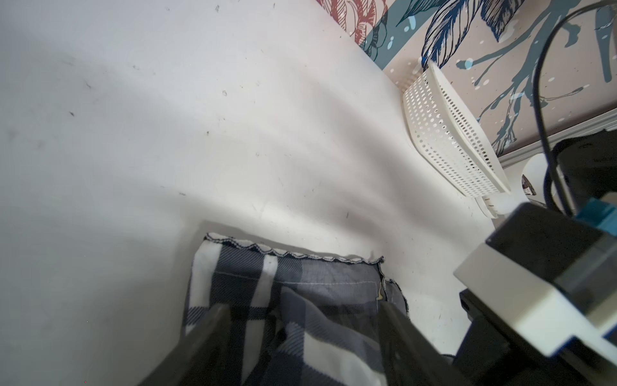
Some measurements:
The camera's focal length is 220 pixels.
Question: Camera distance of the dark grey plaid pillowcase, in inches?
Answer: 5.4

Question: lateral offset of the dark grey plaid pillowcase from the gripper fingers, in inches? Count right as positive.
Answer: -1.6

